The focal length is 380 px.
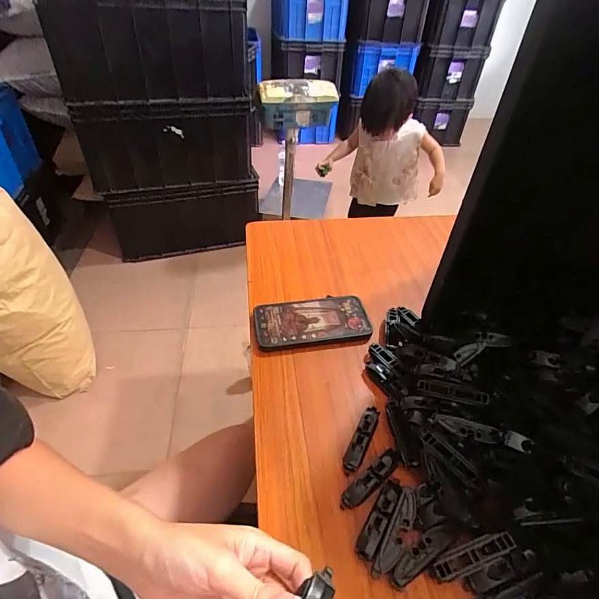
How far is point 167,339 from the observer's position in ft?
4.489

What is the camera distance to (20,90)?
163.2 cm

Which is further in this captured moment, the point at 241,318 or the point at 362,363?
the point at 241,318

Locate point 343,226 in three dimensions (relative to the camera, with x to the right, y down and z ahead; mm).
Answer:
(87, -145, 753)

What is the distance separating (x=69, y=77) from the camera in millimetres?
1244

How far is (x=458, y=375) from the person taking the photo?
43.7cm

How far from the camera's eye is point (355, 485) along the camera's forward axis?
374 mm

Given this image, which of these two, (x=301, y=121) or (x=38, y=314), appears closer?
(x=38, y=314)

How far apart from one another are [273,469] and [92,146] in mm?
1444

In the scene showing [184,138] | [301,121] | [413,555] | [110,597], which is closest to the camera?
[413,555]

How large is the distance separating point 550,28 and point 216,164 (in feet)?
4.564

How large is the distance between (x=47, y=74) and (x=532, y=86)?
1.835 meters

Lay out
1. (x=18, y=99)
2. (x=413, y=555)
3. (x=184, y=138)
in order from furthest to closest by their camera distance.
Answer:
1. (x=18, y=99)
2. (x=184, y=138)
3. (x=413, y=555)

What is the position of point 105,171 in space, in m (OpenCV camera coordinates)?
(-0.735, -0.484, 1.441)

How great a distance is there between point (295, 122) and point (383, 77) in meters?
0.455

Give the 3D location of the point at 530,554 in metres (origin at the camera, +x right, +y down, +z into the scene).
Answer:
(0.201, 0.222, 0.331)

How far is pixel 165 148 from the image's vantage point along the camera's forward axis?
1453 mm

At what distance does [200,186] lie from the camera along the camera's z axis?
159.0 cm

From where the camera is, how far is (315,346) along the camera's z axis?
1.695 feet

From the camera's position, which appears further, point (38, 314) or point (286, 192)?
point (286, 192)

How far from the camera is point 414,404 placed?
0.418 metres

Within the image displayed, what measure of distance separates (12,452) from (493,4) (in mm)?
2626

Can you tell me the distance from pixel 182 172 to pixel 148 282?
46.4cm
